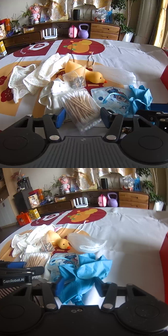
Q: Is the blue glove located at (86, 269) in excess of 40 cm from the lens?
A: no
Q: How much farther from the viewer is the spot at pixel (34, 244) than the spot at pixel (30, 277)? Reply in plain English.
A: I'd say 12.4 cm.
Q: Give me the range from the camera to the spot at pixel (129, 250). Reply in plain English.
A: Depth: 22.8 cm.
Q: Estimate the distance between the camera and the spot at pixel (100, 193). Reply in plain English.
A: 147.9 cm, roughly.
